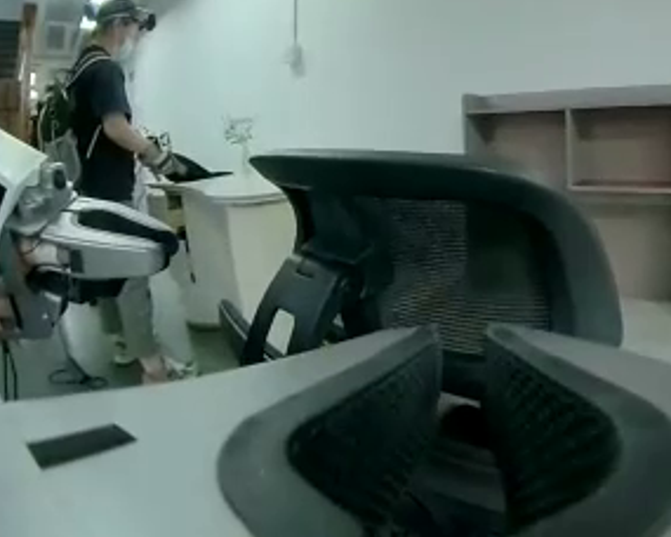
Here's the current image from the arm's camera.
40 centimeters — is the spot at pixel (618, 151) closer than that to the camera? no
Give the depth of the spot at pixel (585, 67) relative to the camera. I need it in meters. 0.703 meters
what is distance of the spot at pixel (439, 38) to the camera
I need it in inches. 40.5 inches
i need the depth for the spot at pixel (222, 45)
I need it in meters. 2.251 meters
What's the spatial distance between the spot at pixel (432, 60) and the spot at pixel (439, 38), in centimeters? 8.2 centimeters
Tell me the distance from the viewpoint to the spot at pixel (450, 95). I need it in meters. 1.065 meters
